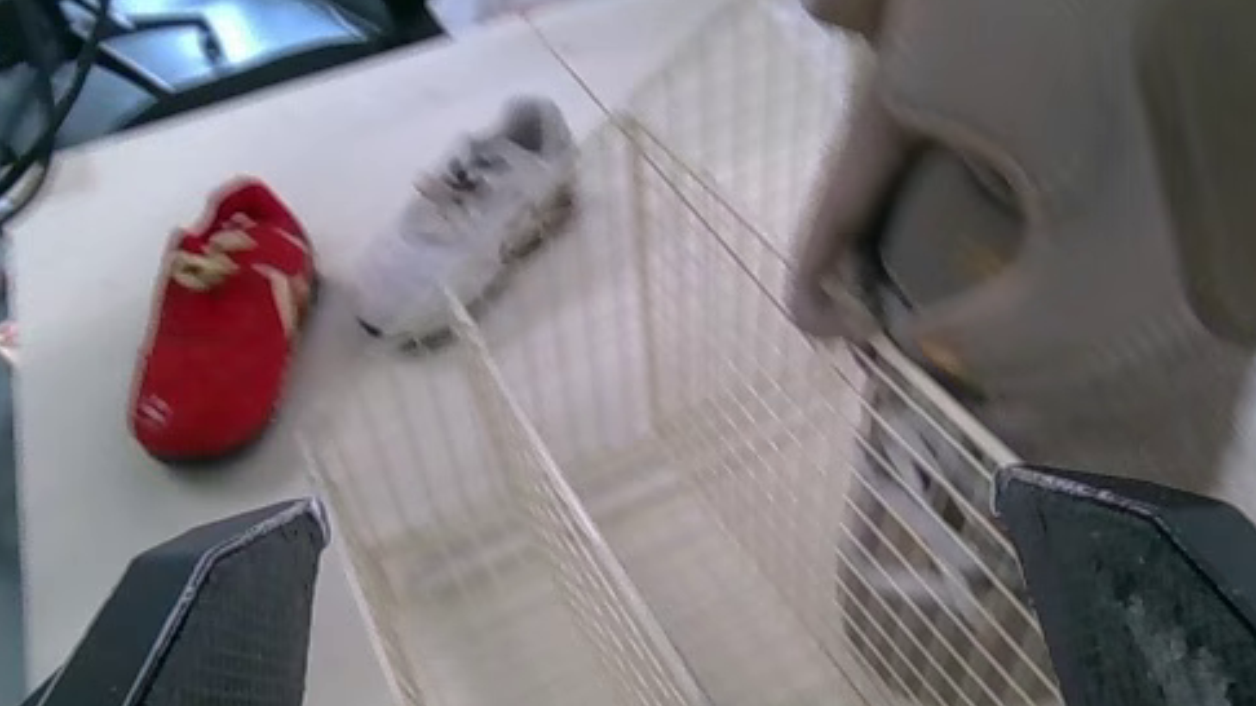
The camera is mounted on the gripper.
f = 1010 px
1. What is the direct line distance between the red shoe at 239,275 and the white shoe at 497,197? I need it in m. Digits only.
0.134
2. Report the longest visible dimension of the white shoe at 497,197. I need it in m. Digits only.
0.152
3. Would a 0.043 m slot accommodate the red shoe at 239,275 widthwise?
nope
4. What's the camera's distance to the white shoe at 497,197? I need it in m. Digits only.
0.515
